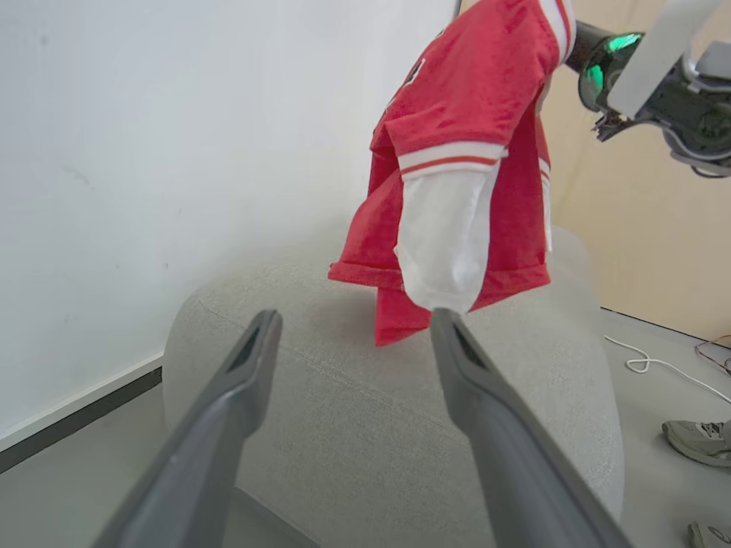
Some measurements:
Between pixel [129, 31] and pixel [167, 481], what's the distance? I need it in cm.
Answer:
65.2 cm.
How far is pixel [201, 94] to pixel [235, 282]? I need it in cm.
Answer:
36.5 cm.
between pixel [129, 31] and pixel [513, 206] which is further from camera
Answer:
Pixel [129, 31].
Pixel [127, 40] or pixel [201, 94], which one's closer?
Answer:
Pixel [127, 40].
